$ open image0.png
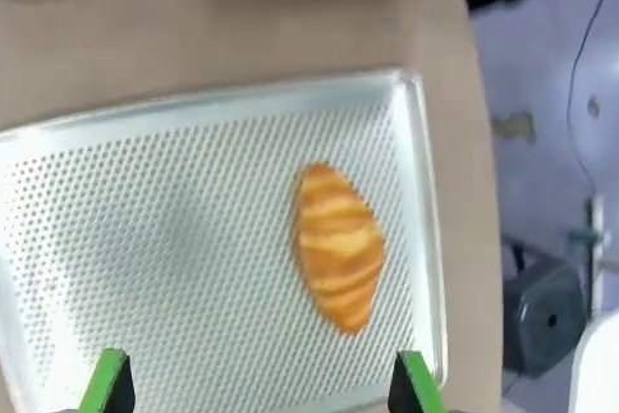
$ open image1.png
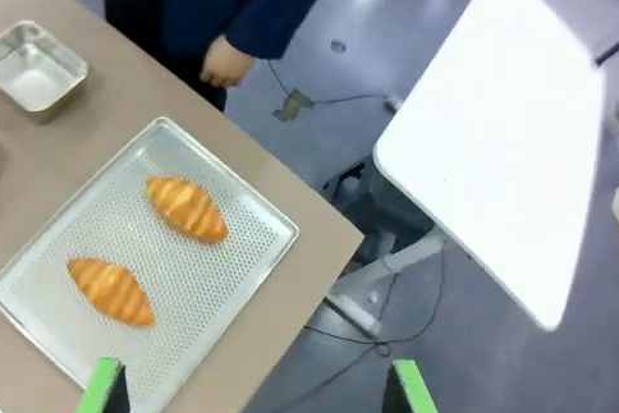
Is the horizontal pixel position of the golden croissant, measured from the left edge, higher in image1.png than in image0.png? No
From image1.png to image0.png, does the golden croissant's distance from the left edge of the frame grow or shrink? Grow
